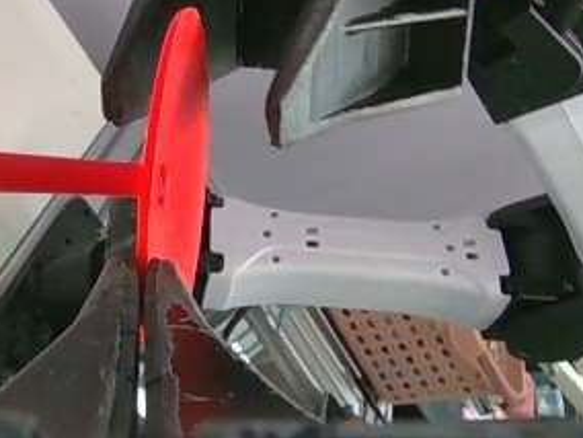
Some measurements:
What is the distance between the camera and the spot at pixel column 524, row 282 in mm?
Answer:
527
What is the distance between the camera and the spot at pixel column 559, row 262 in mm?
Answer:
525
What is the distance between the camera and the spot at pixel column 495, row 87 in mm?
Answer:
354
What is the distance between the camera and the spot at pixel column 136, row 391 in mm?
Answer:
88
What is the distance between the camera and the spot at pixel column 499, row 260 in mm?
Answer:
536
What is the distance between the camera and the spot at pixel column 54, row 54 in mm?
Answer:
690
